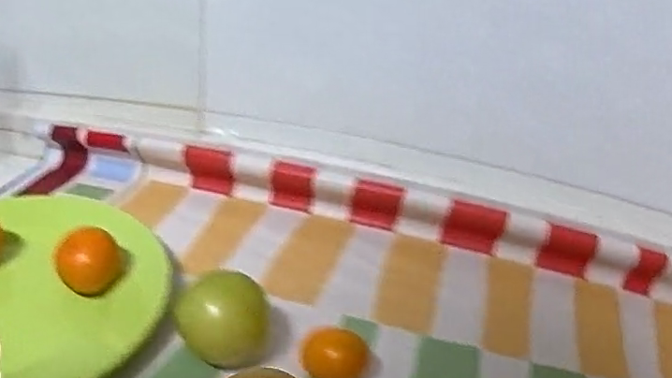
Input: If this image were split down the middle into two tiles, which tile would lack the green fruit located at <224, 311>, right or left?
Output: Right.
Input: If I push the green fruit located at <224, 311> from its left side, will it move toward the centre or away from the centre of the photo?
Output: Toward the centre.
